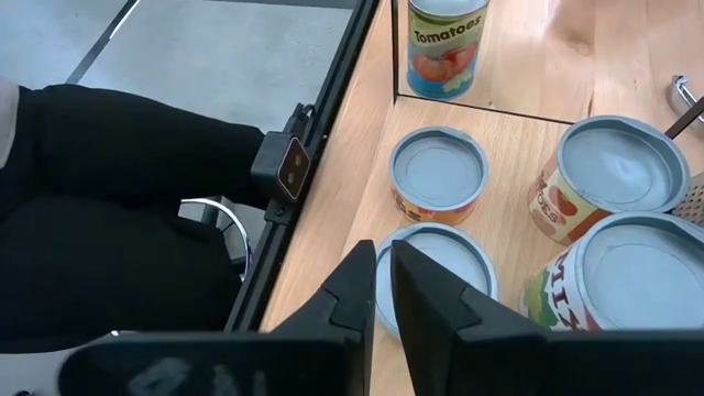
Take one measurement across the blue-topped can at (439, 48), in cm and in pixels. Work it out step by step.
Actual size ≈ 6.0 cm
Opposite edges: (409, 48), (478, 49)
Size in pixels = √((478 − 409)² + (49 − 48)²) = 69 px
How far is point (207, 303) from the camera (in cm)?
50.8
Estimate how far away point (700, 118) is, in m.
0.296
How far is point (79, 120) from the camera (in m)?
0.541
